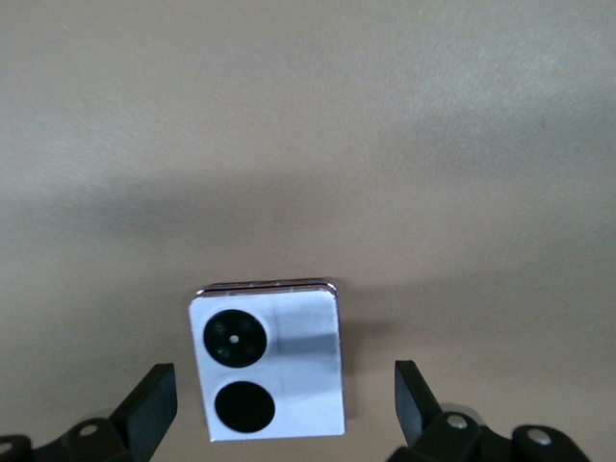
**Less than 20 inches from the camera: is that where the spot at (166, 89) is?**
Yes

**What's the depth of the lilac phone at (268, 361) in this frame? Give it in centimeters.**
18.2

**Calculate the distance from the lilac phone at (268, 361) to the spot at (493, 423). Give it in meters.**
0.132

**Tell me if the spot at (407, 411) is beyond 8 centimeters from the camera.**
Yes

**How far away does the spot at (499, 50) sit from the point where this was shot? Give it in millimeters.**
165

